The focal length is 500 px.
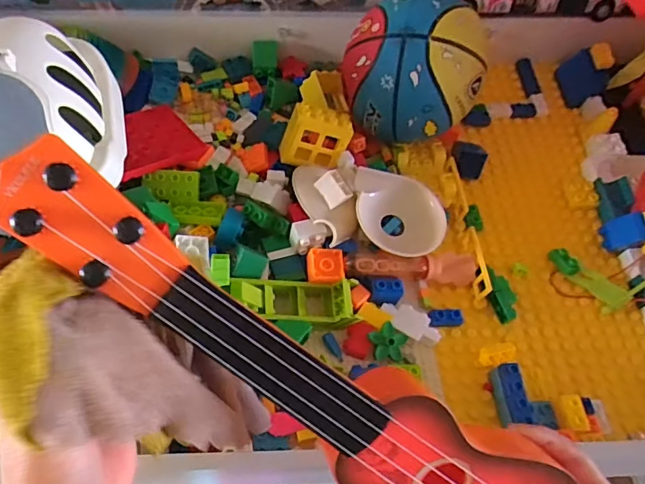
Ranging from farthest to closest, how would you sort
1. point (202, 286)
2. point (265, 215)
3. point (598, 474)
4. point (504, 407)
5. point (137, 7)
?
point (137, 7)
point (265, 215)
point (504, 407)
point (598, 474)
point (202, 286)

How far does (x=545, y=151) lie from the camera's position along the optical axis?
0.69 m

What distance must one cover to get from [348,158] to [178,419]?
394 millimetres

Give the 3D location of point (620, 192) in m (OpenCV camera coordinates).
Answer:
(0.343, -0.052, 0.655)

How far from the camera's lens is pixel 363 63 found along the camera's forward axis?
0.54m

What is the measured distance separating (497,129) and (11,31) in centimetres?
56.2

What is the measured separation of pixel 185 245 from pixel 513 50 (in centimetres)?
53.8

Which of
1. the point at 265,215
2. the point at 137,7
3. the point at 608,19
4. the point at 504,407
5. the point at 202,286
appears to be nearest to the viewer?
the point at 202,286

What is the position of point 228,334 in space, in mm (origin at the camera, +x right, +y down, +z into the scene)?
(-42, 41, 213)

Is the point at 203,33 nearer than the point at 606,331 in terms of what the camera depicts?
No

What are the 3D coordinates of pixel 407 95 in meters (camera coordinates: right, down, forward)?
(0.078, -0.141, 0.530)

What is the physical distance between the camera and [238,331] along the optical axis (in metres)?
0.21

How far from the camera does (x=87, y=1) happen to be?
1.898 ft

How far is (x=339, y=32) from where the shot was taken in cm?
66.8

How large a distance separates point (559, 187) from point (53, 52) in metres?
0.57

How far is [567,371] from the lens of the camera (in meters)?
0.52

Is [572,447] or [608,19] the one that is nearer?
[572,447]

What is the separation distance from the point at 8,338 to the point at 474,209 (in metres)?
0.52

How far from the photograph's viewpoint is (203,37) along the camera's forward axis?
0.66 m

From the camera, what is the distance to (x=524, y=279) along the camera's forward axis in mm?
569

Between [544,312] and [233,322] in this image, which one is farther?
[544,312]

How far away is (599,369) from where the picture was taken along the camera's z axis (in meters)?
0.52

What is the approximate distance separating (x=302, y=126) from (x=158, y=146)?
161 millimetres
